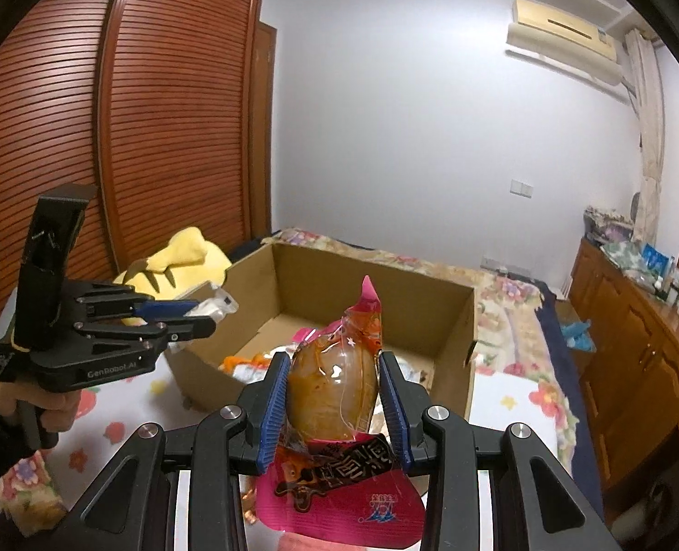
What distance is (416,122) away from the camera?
1697 mm

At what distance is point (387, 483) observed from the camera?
8.5cm

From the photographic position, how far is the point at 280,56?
5.844 feet

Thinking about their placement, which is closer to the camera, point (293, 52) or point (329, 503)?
point (329, 503)

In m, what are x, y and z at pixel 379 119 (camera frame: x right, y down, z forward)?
(0.288, -1.110, 1.783)

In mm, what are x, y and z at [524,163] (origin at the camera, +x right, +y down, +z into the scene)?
(1253, -768, 1513)

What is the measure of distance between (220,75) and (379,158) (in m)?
1.288

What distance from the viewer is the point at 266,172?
7.170 ft

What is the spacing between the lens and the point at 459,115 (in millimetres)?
1558

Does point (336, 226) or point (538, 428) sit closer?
point (538, 428)

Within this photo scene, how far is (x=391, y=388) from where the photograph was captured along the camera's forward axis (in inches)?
3.59

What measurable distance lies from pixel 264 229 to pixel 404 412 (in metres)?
2.425

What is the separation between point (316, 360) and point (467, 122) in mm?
2005

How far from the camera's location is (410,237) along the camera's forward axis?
2.081 metres

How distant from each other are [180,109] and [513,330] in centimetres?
147.8

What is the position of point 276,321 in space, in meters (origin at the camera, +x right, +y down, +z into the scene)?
(-0.103, 0.075, 0.449)

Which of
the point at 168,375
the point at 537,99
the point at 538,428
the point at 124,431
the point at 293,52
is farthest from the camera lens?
the point at 293,52

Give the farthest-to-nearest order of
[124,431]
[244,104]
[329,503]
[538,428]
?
1. [244,104]
2. [538,428]
3. [124,431]
4. [329,503]

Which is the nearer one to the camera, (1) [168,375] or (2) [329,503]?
(2) [329,503]

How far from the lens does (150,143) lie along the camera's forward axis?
28.23 inches

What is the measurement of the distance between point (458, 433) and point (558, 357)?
1.061m

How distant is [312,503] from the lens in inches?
3.38

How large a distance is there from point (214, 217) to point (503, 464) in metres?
1.255
